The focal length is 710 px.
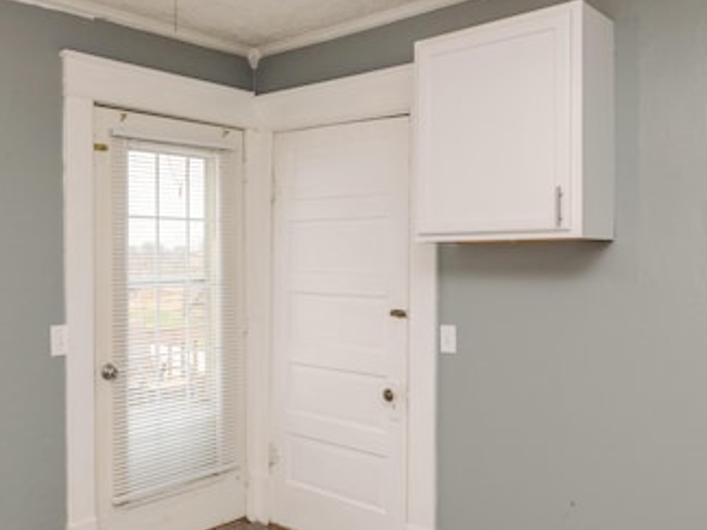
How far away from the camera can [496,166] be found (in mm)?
2675

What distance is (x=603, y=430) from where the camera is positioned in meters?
2.74

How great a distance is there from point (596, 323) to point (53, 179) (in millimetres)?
2235

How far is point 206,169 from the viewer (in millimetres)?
3603

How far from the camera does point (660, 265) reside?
2662 mm

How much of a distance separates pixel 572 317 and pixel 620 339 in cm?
18

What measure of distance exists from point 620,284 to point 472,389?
712 mm

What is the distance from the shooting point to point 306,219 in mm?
3673

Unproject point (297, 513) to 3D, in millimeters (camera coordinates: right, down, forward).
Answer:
(-300, 1322, 3675)

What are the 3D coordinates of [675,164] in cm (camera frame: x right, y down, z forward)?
(106, -33, 265)

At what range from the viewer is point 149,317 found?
332 cm

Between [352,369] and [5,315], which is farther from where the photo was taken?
[352,369]

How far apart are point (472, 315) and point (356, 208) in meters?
0.80

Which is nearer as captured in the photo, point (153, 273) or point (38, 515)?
point (38, 515)

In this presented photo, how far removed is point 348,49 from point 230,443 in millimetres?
2104

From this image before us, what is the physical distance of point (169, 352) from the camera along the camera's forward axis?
3407 millimetres

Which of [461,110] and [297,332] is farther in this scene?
[297,332]

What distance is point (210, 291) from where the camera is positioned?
3.62 metres

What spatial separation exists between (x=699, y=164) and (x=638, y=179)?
0.60 feet

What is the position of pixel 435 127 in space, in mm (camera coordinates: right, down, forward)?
(290, -514, 2823)

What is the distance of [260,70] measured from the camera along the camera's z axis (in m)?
3.87
